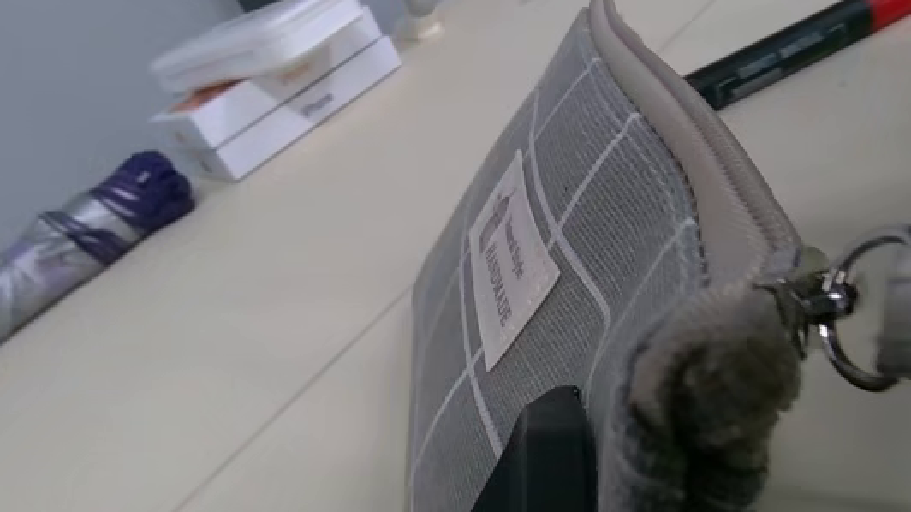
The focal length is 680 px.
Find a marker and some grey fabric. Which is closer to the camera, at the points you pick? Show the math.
Marker: at (764, 62), depth ≈ 28.6 cm
Grey fabric: at (673, 468), depth ≈ 5.7 cm
Depths: 5.7 < 28.6
Answer: grey fabric
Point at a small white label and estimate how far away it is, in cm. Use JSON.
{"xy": [514, 271], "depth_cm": 14.0}
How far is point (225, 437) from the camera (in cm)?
25.3
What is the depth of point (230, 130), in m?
0.50
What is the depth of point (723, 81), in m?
0.29
